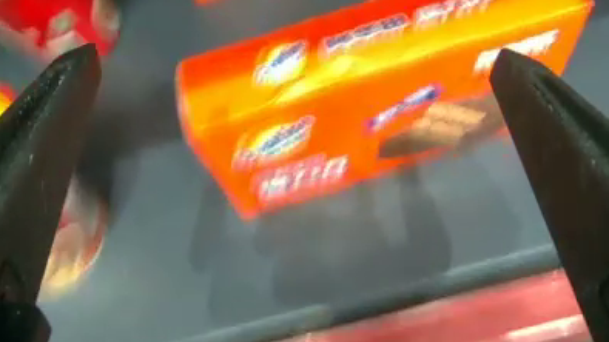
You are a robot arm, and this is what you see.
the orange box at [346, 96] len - 0.176 m
